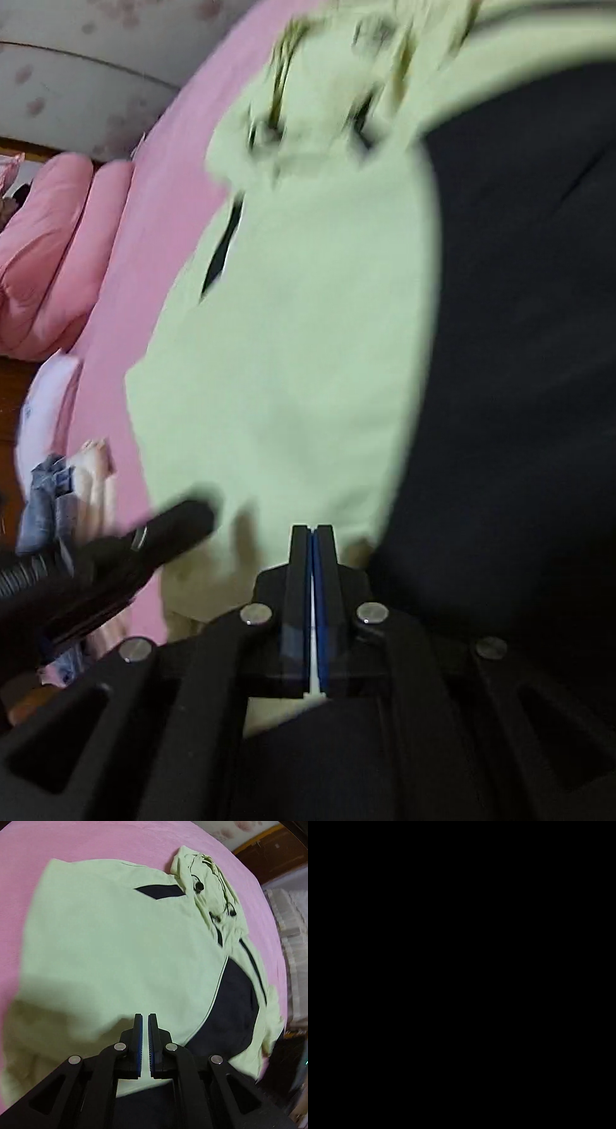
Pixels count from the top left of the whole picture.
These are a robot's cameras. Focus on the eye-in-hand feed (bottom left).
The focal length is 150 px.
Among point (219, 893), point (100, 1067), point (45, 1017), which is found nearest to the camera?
point (100, 1067)

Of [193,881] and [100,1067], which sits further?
[193,881]

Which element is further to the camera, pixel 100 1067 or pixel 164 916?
pixel 164 916

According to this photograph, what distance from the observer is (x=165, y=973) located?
162mm

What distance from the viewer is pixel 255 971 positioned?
296 millimetres

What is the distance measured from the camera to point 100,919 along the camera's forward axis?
0.436ft

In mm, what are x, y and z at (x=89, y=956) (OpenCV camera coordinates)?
(-58, -17, 122)

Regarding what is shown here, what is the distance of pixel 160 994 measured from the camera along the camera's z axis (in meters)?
0.155

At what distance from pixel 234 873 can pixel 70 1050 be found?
80.5 cm

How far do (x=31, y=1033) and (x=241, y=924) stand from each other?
413 millimetres

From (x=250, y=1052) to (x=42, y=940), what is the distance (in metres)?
0.415

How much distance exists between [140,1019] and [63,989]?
70 mm

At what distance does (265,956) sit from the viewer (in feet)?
1.250

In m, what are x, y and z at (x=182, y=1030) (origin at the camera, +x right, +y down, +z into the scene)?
(0.034, 0.065, 0.161)

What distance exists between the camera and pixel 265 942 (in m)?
0.424

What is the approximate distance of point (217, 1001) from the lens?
197 millimetres

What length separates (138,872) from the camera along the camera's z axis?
0.560 feet

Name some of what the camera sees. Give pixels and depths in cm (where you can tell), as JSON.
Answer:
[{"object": "crumpled hood", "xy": [205, 883], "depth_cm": 24.6}, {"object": "pink bedspread", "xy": [2, 927]}, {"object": "large black panel", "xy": [234, 1006], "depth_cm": 21.1}]
